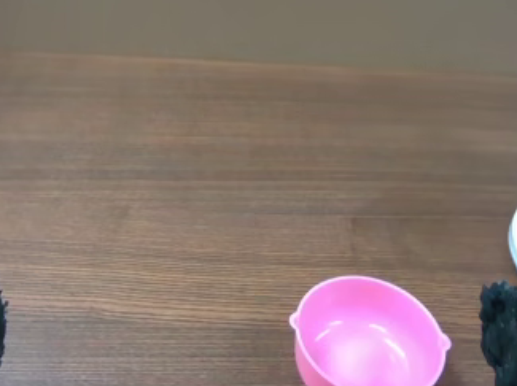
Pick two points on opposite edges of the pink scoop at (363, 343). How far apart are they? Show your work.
Physical span ≈ 7.5 cm
Edge pixels: (296, 343), (450, 343)
Span in the image = 450 - 296 = 154 px
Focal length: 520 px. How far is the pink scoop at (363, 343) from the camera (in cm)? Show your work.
Distance = focal length × physical span / span in the image = 520 × 7.5 / 154 = 25.3 cm
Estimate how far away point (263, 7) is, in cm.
58.8
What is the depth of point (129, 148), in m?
0.441
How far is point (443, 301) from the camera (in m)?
0.316
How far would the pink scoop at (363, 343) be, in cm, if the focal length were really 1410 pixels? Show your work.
Distance = focal length × physical span / span in the image = 1410 × 7.5 / 154 = 68.7 cm
